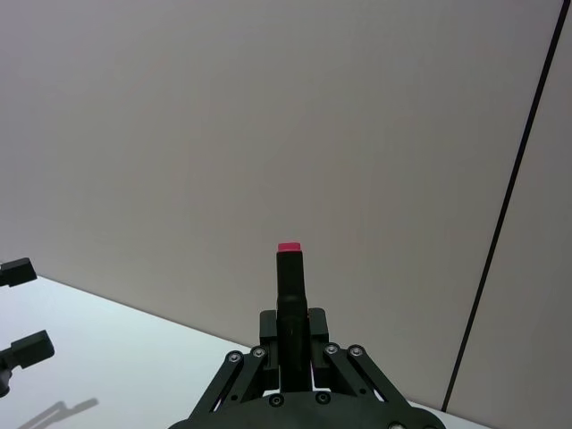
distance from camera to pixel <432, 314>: 33.3 cm
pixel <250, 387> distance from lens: 12.5 cm
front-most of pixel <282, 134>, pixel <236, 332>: pixel <282, 134>
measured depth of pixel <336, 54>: 28.8 cm
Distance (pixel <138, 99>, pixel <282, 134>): 17.4 cm
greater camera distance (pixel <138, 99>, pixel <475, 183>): pixel <138, 99>
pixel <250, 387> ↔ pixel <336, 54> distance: 25.8 cm
